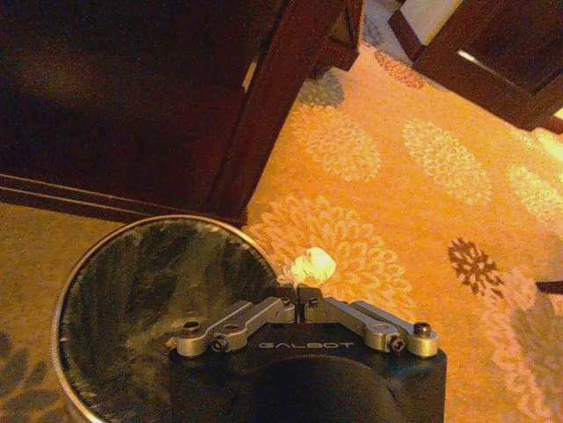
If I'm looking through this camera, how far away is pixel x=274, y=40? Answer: 0.525m
